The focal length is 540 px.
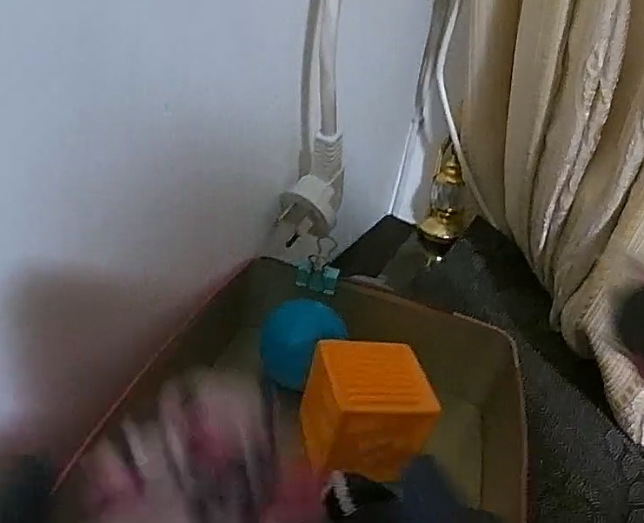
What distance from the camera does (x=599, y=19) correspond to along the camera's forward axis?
0.337 metres

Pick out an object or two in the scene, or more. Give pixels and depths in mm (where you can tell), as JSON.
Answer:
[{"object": "cream curtain", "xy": [617, 50], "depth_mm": 346}, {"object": "orange cube", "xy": [362, 415], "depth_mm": 237}, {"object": "blurred pink-and-white cloth", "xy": [191, 502]}, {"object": "red-sided cardboard box", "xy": [499, 399], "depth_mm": 308}, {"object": "blue ball", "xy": [299, 342], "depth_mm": 296}, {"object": "white plug", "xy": [308, 217], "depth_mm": 338}]

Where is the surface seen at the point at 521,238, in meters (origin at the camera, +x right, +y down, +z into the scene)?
(0.189, -0.024, 0.482)

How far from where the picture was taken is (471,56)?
19.09 inches

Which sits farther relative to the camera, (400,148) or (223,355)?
(400,148)

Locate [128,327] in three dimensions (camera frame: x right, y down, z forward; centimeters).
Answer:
(-9.0, 3.0, 23.6)

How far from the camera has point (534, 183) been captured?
0.441 metres

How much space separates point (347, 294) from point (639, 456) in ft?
0.851

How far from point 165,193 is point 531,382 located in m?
0.307

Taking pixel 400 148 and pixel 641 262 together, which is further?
pixel 400 148

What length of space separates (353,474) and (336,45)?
0.264m

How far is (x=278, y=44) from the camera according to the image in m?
0.271

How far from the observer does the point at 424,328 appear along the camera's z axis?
1.107ft

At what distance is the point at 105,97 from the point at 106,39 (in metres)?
0.022

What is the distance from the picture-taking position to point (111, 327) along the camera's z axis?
0.224 metres

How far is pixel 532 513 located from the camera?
10.59 inches

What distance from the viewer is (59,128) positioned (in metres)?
0.161

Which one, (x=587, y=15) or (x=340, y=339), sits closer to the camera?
(x=340, y=339)
